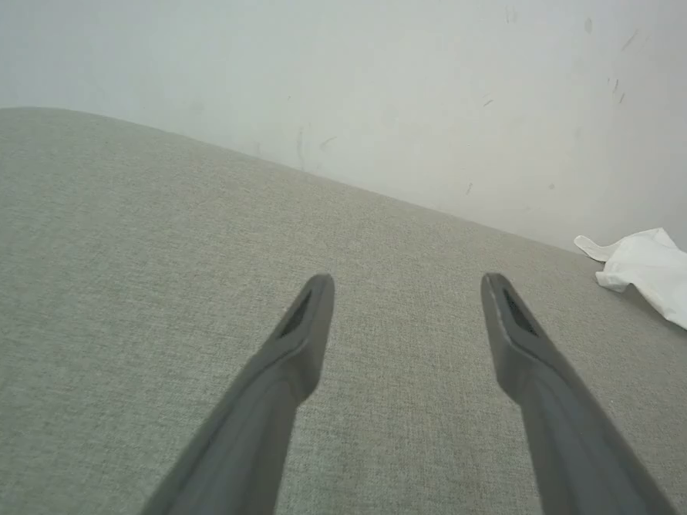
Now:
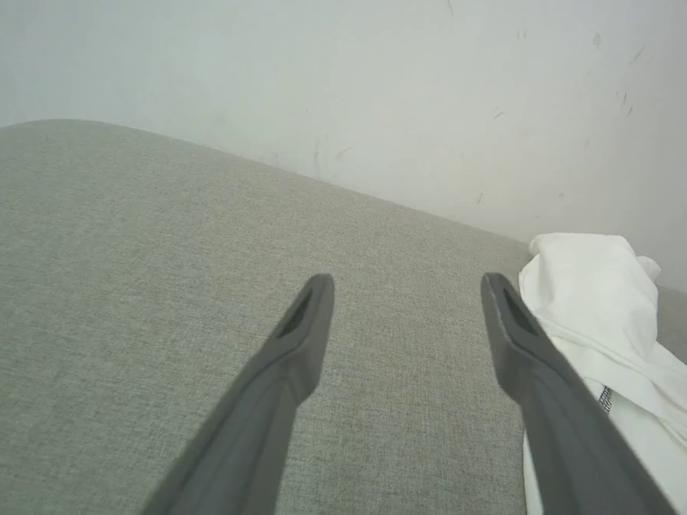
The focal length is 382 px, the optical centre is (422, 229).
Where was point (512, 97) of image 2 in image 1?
[501, 85]
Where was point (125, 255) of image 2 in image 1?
[85, 251]
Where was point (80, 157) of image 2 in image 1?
[43, 146]
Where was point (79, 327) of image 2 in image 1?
[30, 329]
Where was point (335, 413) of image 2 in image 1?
[310, 419]
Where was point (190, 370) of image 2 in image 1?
[151, 375]
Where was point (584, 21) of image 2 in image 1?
[575, 6]
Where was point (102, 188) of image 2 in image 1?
[64, 179]
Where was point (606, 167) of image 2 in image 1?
[597, 157]
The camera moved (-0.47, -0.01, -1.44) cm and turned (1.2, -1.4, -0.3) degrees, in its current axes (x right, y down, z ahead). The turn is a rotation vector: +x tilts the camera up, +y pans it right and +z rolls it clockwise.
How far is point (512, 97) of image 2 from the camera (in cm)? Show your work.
Match in image 1: (501, 85)
Lens distortion: small
Without the rotation = (501, 85) rotated by (-1.2, 1.4, 0.3) degrees = (511, 94)
Disparity in y = 94 - 97 = -3 px, too small to triangulate
Depth: about 53.0 cm
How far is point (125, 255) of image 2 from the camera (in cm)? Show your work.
Match in image 1: (85, 251)
Lens distortion: too large to triangulate
Depth: about 23.5 cm
